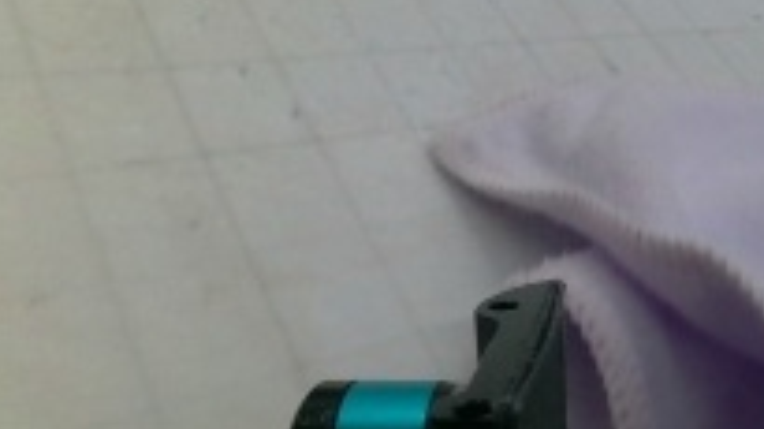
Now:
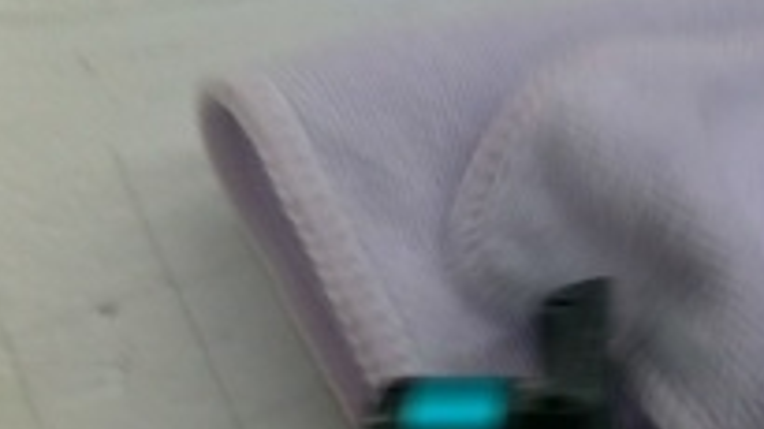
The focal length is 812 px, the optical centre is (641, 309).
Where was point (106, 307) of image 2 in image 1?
out of view
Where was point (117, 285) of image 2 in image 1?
out of view
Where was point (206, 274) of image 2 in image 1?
out of view
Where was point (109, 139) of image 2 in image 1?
out of view
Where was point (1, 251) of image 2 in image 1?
out of view
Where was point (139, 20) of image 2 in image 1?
out of view
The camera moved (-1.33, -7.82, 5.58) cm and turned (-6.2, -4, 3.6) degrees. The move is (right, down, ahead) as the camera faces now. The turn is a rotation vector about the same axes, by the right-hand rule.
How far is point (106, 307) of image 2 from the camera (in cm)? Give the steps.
In image 1: out of view, so can't triangulate
Depth by eye: about 10.9 cm
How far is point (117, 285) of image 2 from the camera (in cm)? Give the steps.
In image 1: out of view, so can't triangulate
Depth by eye: about 11.1 cm
